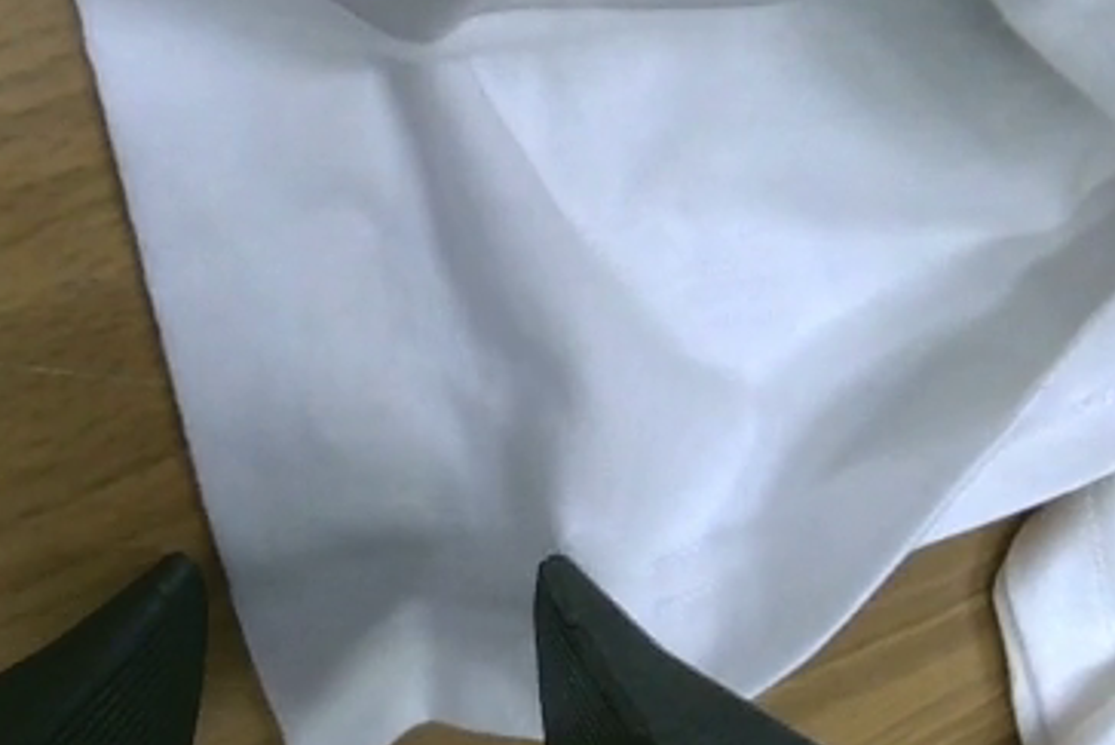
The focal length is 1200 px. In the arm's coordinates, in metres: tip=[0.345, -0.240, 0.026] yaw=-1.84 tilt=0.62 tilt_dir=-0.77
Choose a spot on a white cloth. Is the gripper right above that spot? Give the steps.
White cloth: pixel (666, 277)
Going straight down, the gripper lands at: (343, 556)
Error right in the image ≈ 0.042 m
Error up in the image ≈ 0.035 m
Image right, in the arm's axes = (cos(yaw), sin(yaw)) = (cos(-1.84), sin(-1.84)) = (-0.266, -0.964)
Image up, in the arm's axes = (-sin(yaw), cos(yaw)) = (0.964, -0.266)
Move = error right · image right + error up · image up = 0.042 · (-0.266, -0.964) + 0.035 · (0.964, -0.266) = (0.023, -0.050) m
Target = tip + move = (0.345, -0.240) + (0.023, -0.050) = (0.368, -0.290) m
Length of the move = √(0.023² + (-0.050)²) = 0.055 m
Lined up (within 0.02 m)? 0.055 ≥ 0.02, so no
